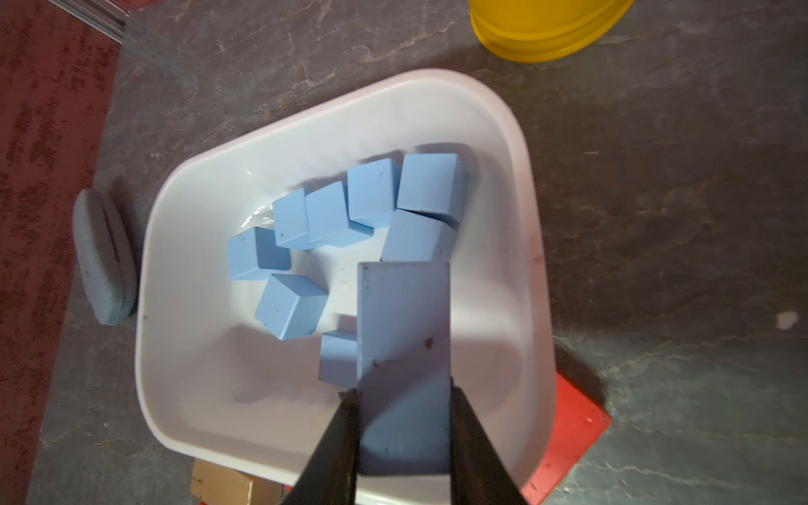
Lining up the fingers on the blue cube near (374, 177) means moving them 1.5 cm to the left and 4.9 cm up.
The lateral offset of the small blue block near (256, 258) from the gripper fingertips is 9.9 cm to the left.
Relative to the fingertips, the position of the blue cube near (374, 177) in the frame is higher.
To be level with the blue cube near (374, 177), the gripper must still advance 9.9 cm.
